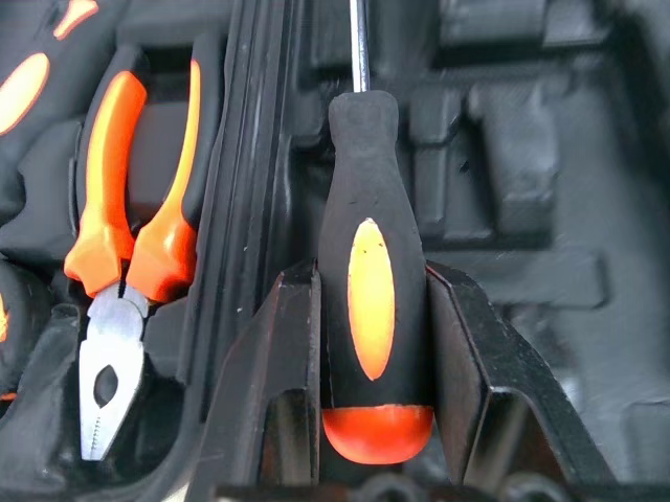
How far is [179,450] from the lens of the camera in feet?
0.360

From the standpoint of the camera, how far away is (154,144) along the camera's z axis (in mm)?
150

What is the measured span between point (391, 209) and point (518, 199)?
2.09 inches

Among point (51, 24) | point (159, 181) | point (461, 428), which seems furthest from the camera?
point (51, 24)

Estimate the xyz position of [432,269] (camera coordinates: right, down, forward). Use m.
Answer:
(0.020, 0.004, 0.085)

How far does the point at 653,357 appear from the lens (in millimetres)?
114

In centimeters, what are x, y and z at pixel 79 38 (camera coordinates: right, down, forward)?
(-10.2, -8.5, 16.3)

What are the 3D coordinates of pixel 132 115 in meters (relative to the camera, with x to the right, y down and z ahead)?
(-0.077, -0.052, 0.156)

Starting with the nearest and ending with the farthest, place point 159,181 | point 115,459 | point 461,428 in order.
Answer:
point 461,428 → point 115,459 → point 159,181

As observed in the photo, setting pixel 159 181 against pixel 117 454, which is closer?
pixel 117 454

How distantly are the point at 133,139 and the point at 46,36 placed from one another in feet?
0.214

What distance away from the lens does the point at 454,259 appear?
0.129m

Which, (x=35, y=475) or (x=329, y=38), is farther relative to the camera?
(x=329, y=38)

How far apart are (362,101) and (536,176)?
0.055 m

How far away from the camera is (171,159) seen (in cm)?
14.7

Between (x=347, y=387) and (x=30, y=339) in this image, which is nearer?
(x=347, y=387)

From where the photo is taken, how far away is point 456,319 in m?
0.067

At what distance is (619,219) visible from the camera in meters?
0.127

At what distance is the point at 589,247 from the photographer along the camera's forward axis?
126 mm

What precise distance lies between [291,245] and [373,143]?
0.045m

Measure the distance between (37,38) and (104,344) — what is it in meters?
0.138

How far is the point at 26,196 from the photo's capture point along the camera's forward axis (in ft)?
0.479

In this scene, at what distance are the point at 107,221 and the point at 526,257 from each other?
0.443 feet
